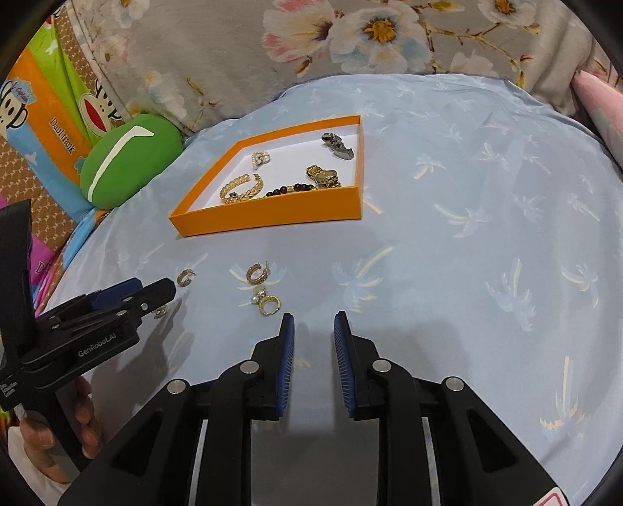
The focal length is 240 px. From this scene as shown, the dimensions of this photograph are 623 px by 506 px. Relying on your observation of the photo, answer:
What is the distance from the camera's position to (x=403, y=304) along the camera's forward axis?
0.136 metres

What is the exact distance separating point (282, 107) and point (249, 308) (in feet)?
1.576

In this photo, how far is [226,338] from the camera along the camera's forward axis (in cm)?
15.2

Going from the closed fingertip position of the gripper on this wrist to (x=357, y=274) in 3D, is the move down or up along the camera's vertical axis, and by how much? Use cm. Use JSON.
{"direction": "up", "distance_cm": 2.8}

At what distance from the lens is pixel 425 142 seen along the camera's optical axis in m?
0.260

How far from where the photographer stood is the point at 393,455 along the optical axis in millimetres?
42

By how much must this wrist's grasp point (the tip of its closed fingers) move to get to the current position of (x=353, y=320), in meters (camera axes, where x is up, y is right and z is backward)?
(0.002, 0.023, -0.009)

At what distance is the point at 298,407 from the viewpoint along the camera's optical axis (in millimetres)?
112

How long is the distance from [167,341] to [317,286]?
0.425ft

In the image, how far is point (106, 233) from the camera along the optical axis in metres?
0.391

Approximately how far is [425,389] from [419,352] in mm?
49

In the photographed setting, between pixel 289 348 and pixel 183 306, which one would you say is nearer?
pixel 289 348

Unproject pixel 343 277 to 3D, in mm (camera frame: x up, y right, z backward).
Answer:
(-11, 21, -161)

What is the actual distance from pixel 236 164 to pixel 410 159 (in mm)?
266

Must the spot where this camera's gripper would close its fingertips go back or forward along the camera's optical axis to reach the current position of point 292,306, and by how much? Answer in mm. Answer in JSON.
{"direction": "forward", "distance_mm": 28}

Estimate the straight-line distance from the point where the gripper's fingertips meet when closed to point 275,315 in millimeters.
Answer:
36

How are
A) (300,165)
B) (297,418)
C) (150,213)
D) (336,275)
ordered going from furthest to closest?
(150,213) > (300,165) > (336,275) > (297,418)

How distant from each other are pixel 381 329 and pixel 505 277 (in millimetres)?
94

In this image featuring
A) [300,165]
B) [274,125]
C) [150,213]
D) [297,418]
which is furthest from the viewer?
[274,125]

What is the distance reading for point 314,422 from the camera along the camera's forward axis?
0.104m

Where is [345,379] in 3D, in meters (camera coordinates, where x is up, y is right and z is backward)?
(-0.043, 0.012, -0.081)

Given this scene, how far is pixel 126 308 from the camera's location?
113 millimetres

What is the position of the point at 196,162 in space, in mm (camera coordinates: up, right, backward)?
(216, -251, -447)

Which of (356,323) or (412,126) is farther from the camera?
(412,126)

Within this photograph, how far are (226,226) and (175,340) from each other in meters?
0.121

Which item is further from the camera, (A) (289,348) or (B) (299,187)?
(B) (299,187)

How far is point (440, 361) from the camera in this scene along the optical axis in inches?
4.21
